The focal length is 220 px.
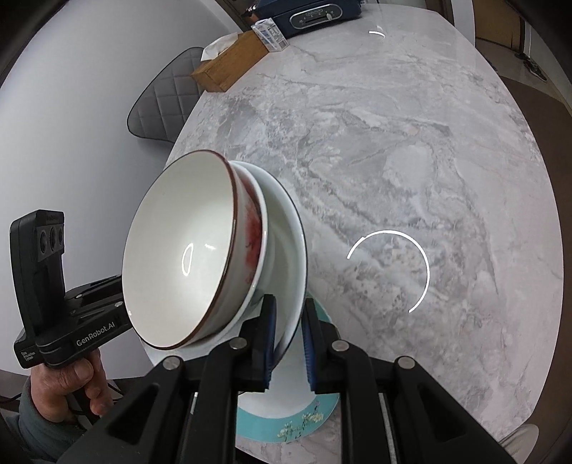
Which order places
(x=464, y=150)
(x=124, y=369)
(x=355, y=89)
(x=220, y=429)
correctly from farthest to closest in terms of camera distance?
(x=124, y=369), (x=355, y=89), (x=464, y=150), (x=220, y=429)

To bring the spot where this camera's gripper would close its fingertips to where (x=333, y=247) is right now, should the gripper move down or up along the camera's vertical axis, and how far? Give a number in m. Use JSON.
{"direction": "up", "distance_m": 0.035}

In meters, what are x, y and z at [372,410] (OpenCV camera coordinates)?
(0.025, 0.047, 0.046)

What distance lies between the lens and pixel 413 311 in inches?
7.38

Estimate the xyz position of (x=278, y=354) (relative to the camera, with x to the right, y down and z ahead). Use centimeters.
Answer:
(-0.4, 5.6, 10.4)

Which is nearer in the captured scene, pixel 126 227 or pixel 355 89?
pixel 355 89

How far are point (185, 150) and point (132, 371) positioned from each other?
102.1cm

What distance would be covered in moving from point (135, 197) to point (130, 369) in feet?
2.691

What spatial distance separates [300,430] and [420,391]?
0.587 ft

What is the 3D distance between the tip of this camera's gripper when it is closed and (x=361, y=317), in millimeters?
118

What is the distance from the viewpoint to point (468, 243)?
0.173 meters

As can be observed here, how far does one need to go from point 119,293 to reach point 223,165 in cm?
14.7

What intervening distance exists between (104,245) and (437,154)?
1.053 meters

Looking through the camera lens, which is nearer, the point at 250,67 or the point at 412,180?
the point at 412,180

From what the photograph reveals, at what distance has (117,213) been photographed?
728 mm

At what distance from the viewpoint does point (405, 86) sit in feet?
0.802

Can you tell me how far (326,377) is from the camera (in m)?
0.067

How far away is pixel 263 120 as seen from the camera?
1.173ft

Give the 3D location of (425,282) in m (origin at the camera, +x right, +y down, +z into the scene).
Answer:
(0.141, 0.037, 0.188)

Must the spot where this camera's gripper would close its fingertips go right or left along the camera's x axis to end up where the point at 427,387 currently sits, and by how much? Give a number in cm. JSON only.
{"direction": "right", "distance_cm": 4.7}

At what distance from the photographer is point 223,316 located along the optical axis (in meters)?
0.098

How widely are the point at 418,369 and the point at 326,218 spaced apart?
0.210 meters

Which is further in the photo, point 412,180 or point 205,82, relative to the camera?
point 205,82

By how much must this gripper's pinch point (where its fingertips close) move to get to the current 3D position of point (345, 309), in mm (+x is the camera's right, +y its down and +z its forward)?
(62, 31, 91)

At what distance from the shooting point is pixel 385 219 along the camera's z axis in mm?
223

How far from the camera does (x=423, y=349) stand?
171mm

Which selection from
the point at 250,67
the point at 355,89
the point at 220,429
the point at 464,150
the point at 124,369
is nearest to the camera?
the point at 220,429
